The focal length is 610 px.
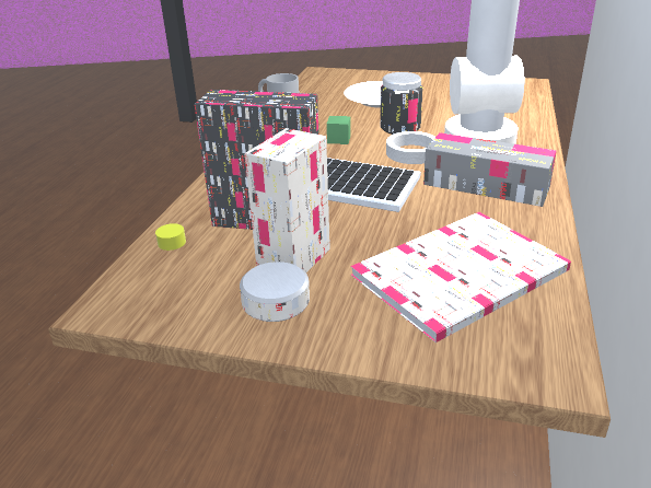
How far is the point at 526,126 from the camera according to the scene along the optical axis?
4.056ft

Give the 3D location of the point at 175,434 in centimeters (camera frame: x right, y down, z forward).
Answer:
(-36.6, 46.5, 151.2)

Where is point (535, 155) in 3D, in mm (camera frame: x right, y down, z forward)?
(336, -141, 956)

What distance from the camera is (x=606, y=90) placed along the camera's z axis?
1.164 metres

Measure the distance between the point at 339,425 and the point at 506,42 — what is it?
974 mm

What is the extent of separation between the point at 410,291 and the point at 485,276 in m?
0.103

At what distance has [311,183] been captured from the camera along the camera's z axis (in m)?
0.770

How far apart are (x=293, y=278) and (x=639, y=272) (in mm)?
476

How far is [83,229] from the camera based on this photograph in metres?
2.364

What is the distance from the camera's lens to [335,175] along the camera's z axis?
103.0 centimetres

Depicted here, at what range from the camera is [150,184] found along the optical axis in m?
2.674

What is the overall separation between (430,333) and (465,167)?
37.2 centimetres

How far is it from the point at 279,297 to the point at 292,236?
0.276 ft

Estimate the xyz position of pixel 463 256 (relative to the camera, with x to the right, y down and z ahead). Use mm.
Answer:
(186, 17, 816)

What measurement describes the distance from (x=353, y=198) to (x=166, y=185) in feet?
6.084

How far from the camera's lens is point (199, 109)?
83.0cm

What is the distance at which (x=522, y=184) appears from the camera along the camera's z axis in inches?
37.30

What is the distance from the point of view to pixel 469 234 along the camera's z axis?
33.93 inches
